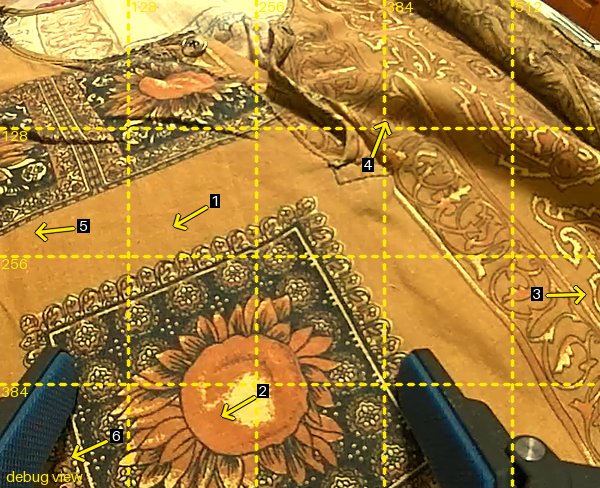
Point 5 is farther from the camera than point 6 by 4.1cm.
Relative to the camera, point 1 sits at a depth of 15.1cm.
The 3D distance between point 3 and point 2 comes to 14.8cm.
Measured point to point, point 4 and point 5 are 15.0cm apart.
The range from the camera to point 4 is 19.2cm.
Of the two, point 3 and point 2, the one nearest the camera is point 2.
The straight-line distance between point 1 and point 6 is 8.4cm.
